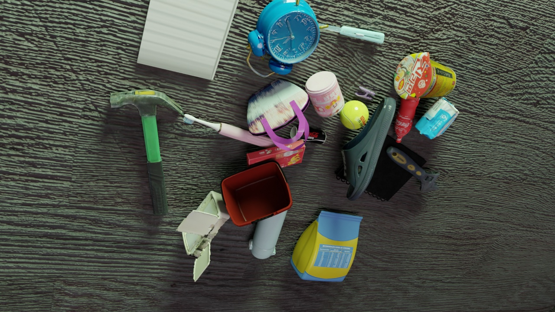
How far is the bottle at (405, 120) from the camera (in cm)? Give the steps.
Opposite edges: (410, 99), (397, 143)
Physical span parallel to the image plane ≈ 11.2 cm
Span in the image = √((410 - 397)² + (143 - 99)²) = 46 px
Focal length ≈ 400 px
Distance from the camera = focal length × physical span / span in the image = 400 × 11.2 / 46 = 97.4 cm
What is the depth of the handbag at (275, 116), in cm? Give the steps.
Opposite edges: (282, 79), (282, 149)
Physical span parallel to the image plane ≈ 13.9 cm
Span in the image = 149 - 79 = 70 px
Distance from the camera = focal length × physical span / span in the image = 400 × 13.9 / 70 = 79.4 cm
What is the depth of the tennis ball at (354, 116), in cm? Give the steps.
Opposite edges: (354, 100), (354, 129)
Physical span parallel to the image plane ≈ 6.8 cm
Span in the image = 129 - 100 = 29 px
Distance from the camera = focal length × physical span / span in the image = 400 × 6.8 / 29 = 93.8 cm
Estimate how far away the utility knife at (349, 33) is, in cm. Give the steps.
Opposite edges: (319, 25), (384, 39)
Physical span parallel to the image plane ≈ 13.4 cm
Span in the image = √((384 - 319)² + (39 - 25)²) = 66 px
Distance from the camera = focal length × physical span / span in the image = 400 × 13.4 / 66 = 81.2 cm
